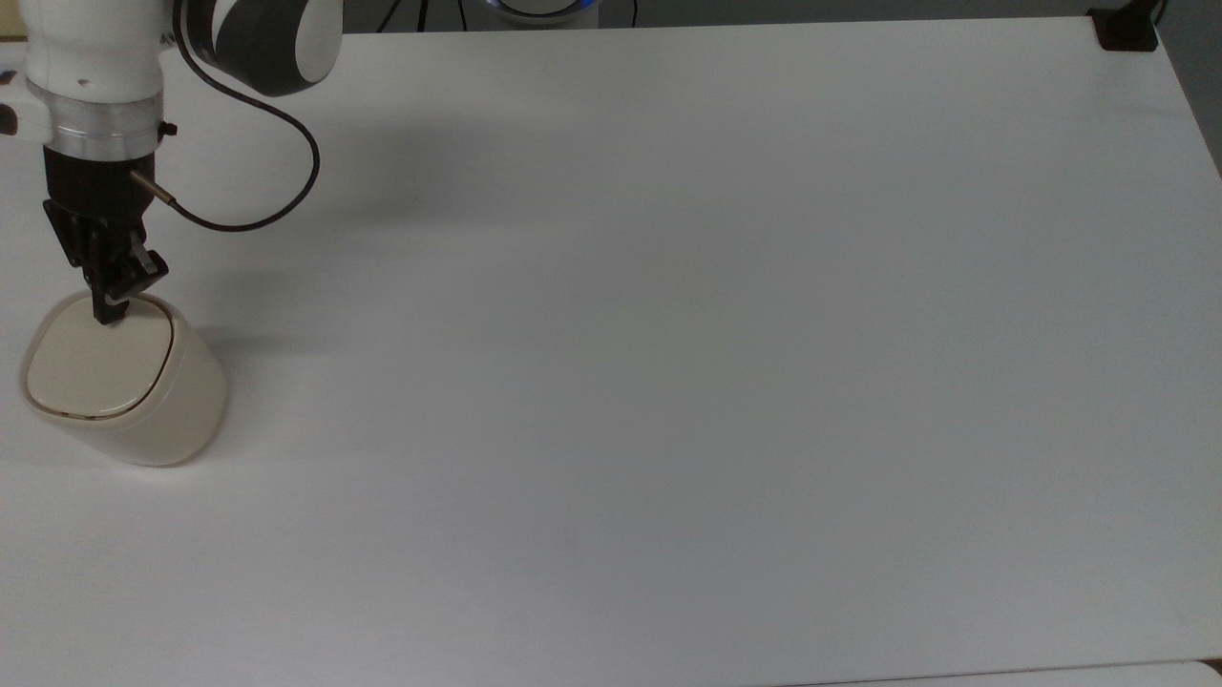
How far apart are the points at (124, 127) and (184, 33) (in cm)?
8.3
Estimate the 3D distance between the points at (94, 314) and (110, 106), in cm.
22.7
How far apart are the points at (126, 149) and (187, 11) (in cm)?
10.9
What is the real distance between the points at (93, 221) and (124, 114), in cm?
12.3
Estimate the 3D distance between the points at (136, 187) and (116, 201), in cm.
1.8
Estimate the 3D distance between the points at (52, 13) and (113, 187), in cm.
13.3
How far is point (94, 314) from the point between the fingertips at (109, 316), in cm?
1.3
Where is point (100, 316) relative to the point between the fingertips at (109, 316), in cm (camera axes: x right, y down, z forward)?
0.2, 0.1, -1.6
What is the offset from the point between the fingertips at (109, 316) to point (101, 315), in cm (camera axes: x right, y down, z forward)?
0.3, 0.0, -1.6
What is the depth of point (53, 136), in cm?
60.0
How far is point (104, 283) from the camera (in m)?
0.708
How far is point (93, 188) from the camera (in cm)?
63.3
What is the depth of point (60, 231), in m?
0.710
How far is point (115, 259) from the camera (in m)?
0.688
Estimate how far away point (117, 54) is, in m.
0.576
